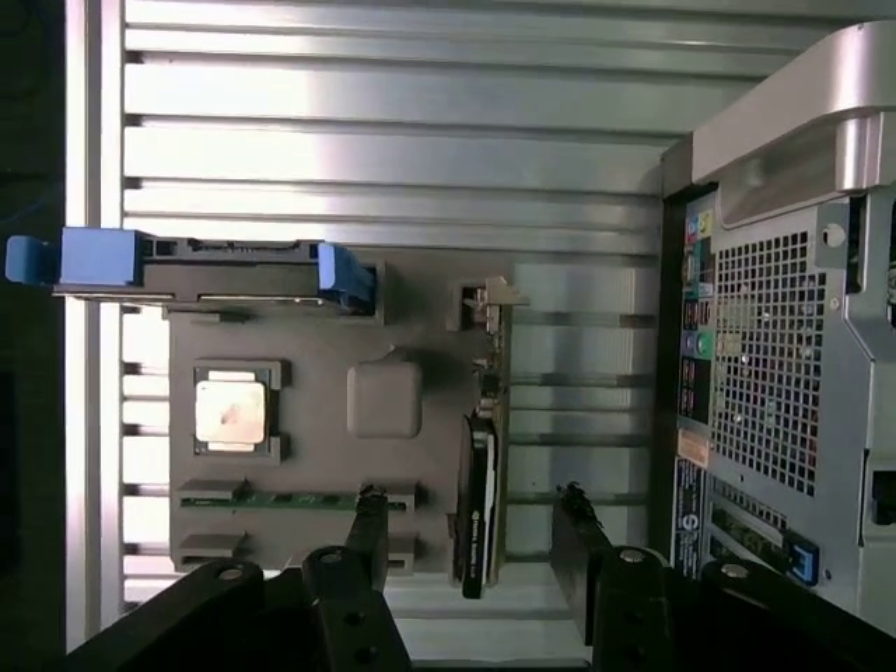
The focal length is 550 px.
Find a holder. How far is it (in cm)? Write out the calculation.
Location: (101, 258)
Edges: (193, 308), (197, 239)
Size in the image = √((197 - 193)² + (308 - 239)²) = 69 px
Real size ≈ 2.5 cm
Depth = focal length · real size / size in the image = 550 · 2.5 / 69 = 19.9 cm
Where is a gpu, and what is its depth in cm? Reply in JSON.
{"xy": [478, 492], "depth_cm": 28.1}
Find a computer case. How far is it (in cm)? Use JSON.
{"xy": [784, 350], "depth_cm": 24.3}
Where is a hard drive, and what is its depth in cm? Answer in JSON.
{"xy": [191, 270], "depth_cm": 20.1}
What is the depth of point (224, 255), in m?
0.202
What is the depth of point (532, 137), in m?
0.353
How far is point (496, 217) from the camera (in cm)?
35.5
